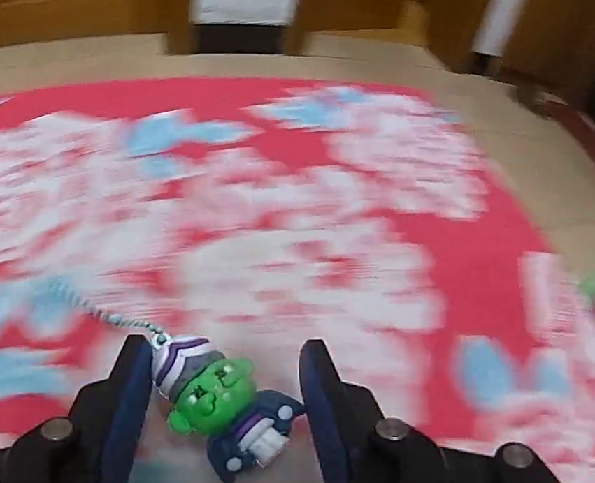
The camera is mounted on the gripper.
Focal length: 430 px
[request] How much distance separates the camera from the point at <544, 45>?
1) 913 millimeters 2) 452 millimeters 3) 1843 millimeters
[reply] 3)
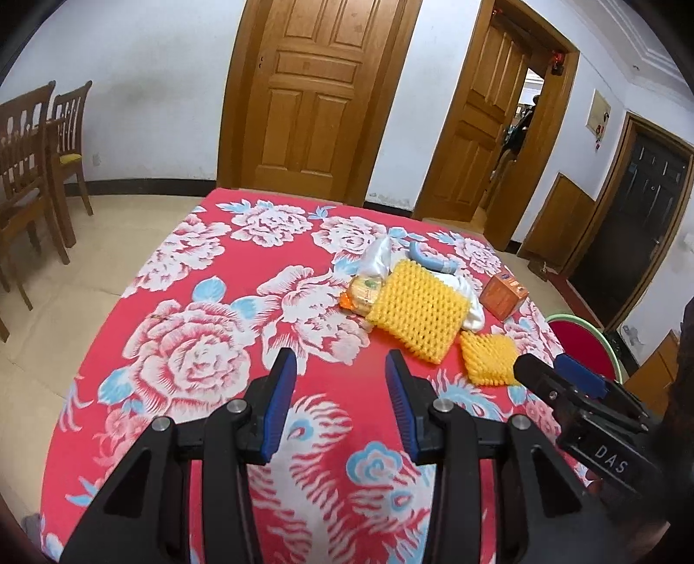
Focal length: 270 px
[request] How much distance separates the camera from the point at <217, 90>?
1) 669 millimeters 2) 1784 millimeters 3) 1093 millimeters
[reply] 3)
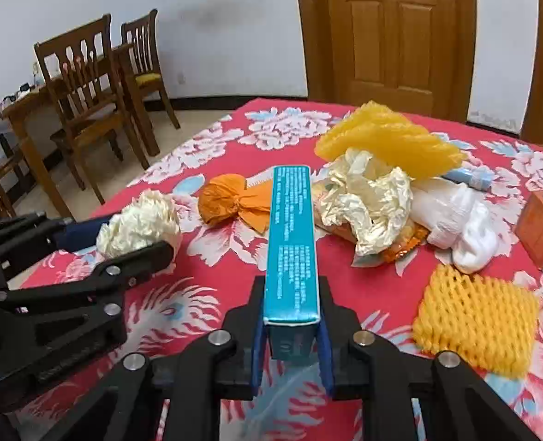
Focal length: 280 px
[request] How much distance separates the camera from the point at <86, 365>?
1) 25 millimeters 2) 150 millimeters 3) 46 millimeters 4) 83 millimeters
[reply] 4)
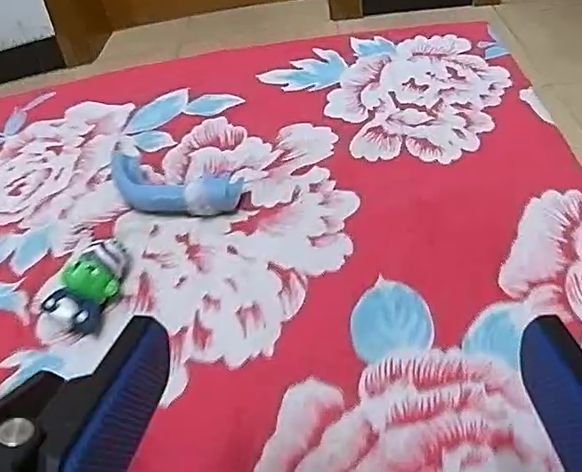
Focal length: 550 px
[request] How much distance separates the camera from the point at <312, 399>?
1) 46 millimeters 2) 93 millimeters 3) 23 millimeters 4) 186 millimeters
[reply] 4)
